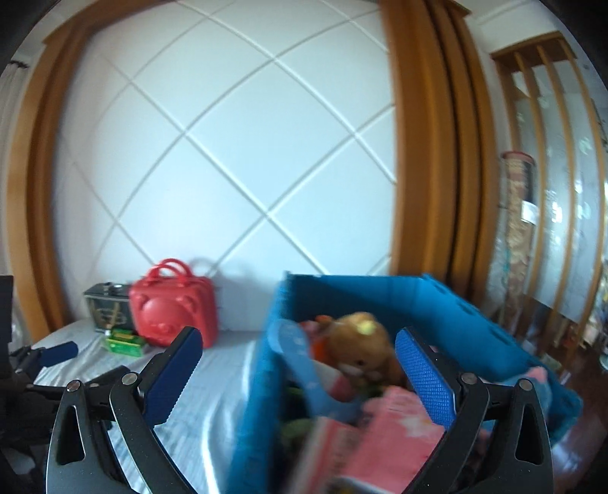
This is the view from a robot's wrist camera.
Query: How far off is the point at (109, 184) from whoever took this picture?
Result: 25.8 in
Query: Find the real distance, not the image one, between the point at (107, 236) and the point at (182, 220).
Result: 14.5 in
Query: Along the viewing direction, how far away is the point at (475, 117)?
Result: 23.4 in
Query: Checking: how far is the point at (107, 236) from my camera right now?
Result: 27.7 in
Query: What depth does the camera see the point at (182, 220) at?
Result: 29.0 in
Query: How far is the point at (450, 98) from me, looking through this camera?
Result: 22.4 in
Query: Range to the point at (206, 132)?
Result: 26.3 in
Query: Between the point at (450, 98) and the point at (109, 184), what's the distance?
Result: 52.4 in
